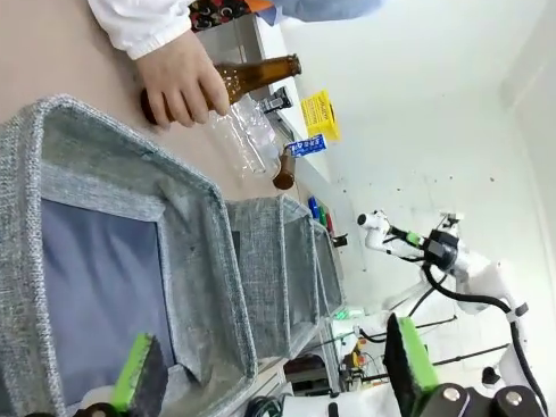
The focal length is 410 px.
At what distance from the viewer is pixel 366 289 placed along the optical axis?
11.227 ft

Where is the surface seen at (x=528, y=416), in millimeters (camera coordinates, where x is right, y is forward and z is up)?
(60, 76, -48)

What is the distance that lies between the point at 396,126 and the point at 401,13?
138.9 centimetres

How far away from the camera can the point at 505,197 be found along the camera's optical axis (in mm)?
3142

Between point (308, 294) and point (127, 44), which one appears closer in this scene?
point (127, 44)

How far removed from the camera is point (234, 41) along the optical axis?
1.49m

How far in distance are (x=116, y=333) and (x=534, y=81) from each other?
3.23 m

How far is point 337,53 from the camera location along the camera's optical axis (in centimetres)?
259.8

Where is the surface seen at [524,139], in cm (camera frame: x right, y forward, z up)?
(211.3, 304.6, 60.7)

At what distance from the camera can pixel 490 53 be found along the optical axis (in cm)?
261.1

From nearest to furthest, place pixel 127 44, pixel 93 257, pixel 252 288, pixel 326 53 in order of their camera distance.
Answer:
pixel 93 257, pixel 127 44, pixel 252 288, pixel 326 53

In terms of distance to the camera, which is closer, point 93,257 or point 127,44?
point 93,257

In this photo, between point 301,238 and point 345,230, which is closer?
point 301,238

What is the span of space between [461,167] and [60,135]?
3484mm

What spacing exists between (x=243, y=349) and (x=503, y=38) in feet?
9.40

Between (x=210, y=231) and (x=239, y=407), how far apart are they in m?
0.55

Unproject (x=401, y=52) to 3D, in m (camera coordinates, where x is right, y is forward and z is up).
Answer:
(0.862, 2.618, 1.077)

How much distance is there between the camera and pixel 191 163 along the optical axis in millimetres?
578

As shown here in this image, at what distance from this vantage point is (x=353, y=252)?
3.49 m

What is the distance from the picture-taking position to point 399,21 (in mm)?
2256

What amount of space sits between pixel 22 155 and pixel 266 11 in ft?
4.46

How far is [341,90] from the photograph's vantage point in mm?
3099

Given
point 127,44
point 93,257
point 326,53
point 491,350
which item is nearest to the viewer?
point 93,257
